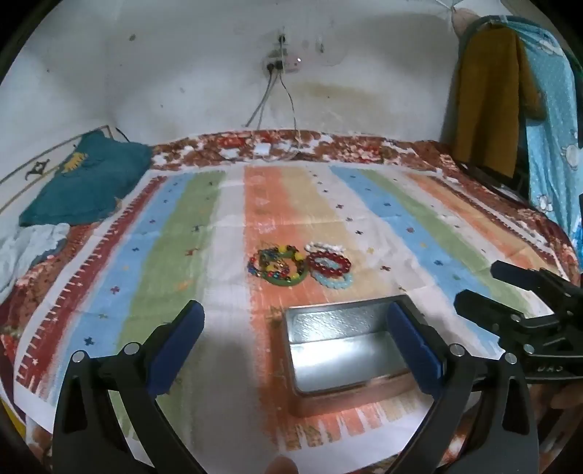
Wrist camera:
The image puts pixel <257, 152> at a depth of 0.921 meters.
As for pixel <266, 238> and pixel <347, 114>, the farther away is pixel <347, 114>.
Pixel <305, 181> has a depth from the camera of 0.701 meters.
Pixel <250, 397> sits 0.184 meters from the camera.
